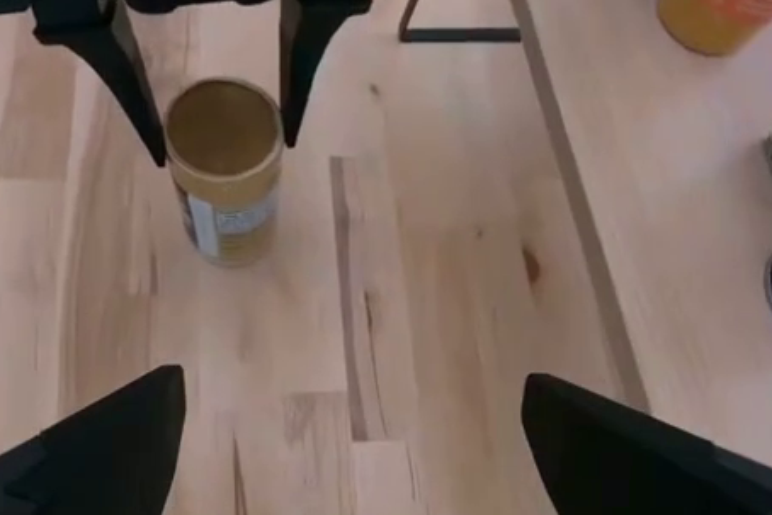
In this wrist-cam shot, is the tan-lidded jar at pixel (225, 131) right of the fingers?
no
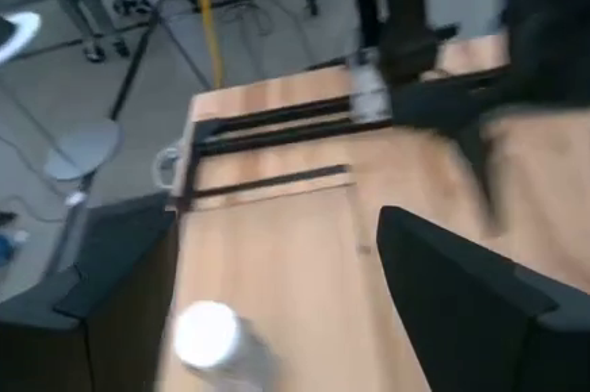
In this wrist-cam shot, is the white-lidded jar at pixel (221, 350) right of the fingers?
no
